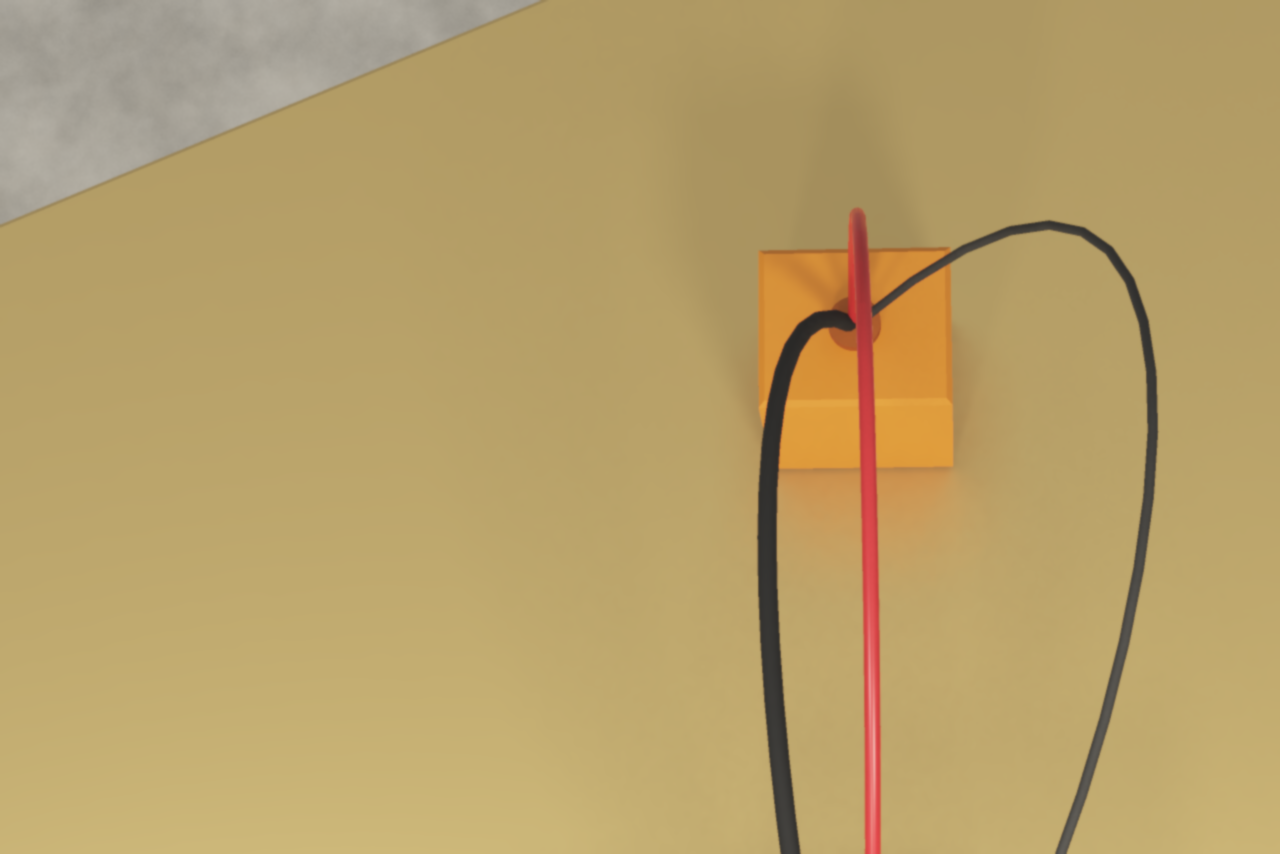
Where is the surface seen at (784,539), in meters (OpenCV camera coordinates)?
(0.052, 0.041, 1.300)

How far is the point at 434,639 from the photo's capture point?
1302mm

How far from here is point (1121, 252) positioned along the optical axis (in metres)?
1.315

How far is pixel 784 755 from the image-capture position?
3.525 ft

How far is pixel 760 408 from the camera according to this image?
3.995ft

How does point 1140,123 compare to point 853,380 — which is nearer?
point 853,380

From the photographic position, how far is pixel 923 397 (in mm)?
1211

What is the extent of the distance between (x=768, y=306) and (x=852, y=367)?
0.036 metres

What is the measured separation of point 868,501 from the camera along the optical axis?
3.303 ft

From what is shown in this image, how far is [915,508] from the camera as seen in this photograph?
4.261 feet

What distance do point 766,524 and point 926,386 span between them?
0.424 ft

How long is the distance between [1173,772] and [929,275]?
213mm

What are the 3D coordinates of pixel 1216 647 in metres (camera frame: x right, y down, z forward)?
(0.205, 0.078, 1.277)

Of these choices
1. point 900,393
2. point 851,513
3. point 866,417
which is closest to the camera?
point 866,417

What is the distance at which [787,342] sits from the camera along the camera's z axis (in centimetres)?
116.2

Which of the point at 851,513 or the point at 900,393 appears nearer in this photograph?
the point at 900,393

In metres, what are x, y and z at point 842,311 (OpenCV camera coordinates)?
(0.068, -0.039, 1.215)

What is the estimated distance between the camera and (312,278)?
1.339 m

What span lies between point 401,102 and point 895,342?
0.793ft

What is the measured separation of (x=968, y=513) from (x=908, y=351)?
10.3cm

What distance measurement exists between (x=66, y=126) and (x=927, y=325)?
3.909ft

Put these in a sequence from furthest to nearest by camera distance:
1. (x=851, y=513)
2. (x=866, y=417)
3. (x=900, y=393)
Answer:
1. (x=851, y=513)
2. (x=900, y=393)
3. (x=866, y=417)
